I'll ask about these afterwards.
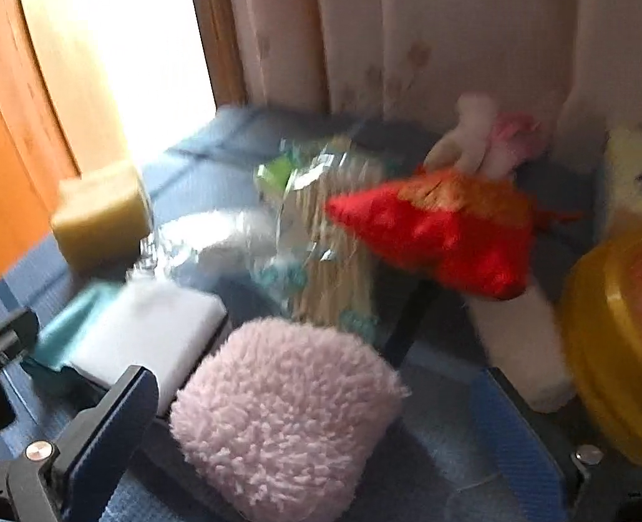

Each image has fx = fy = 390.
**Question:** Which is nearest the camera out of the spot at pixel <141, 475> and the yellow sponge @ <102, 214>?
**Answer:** spot at pixel <141, 475>

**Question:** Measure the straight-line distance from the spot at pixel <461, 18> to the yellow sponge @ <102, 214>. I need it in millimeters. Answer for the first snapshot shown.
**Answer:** 270

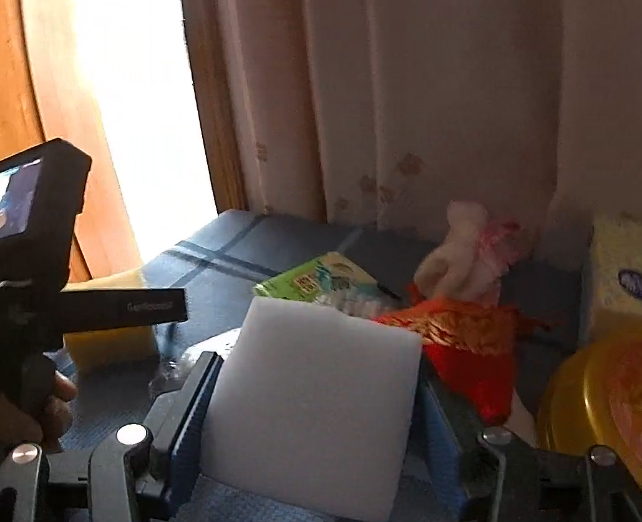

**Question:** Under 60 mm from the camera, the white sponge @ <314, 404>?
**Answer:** no

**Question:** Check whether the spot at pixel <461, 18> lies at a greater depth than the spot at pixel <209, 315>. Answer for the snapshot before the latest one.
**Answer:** yes

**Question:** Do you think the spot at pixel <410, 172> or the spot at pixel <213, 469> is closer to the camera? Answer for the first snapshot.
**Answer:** spot at pixel <213, 469>

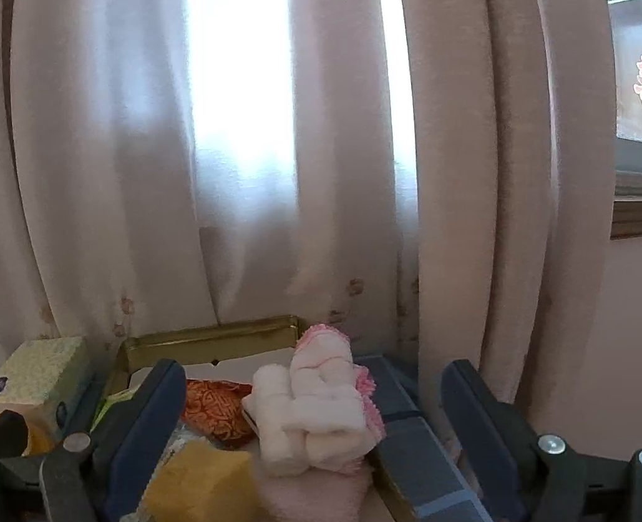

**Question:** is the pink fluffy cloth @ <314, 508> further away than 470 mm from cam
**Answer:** no

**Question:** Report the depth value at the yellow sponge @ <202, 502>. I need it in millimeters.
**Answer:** 166

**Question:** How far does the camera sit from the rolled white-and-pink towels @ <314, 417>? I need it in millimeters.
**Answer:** 209

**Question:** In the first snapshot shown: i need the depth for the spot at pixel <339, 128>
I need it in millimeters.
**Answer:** 314

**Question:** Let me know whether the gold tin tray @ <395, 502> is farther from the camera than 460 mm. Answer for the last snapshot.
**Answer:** no

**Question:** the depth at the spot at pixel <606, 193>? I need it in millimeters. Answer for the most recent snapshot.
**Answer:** 288

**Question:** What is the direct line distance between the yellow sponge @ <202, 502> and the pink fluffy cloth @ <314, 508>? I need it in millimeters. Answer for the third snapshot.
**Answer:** 66

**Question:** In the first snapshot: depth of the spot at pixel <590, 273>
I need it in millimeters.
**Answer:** 124

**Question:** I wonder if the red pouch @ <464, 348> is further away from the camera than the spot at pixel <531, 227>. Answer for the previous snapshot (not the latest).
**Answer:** no

